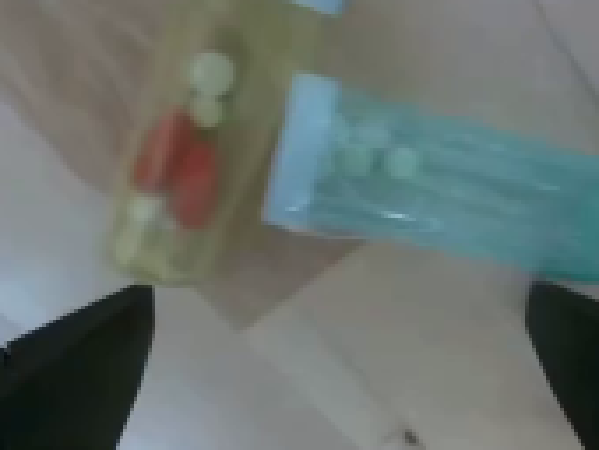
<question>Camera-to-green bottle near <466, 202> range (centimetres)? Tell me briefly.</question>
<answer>It's roughly 9.0 centimetres from the lens.</answer>
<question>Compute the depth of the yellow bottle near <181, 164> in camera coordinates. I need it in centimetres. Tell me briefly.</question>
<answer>9.9 centimetres from the camera.</answer>
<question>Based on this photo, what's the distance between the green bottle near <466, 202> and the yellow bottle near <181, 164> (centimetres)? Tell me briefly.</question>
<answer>5.3 centimetres</answer>
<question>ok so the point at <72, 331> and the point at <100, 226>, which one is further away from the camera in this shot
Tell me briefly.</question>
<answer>My answer is the point at <100, 226>.</answer>
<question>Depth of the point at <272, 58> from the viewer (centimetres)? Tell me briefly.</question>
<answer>Depth: 9.7 centimetres.</answer>
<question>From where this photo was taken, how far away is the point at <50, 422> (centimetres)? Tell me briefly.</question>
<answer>I'd say 7.0 centimetres.</answer>
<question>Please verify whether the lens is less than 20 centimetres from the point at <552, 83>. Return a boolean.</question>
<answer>True</answer>
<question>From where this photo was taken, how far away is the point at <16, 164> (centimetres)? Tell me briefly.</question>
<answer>It's 11.1 centimetres away.</answer>
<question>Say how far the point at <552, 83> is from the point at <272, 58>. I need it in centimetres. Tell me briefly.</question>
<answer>About 5.2 centimetres apart.</answer>
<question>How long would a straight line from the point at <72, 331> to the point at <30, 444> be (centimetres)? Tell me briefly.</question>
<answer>~1.9 centimetres</answer>
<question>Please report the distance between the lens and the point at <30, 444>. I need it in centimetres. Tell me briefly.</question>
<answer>Maybe 6.6 centimetres.</answer>
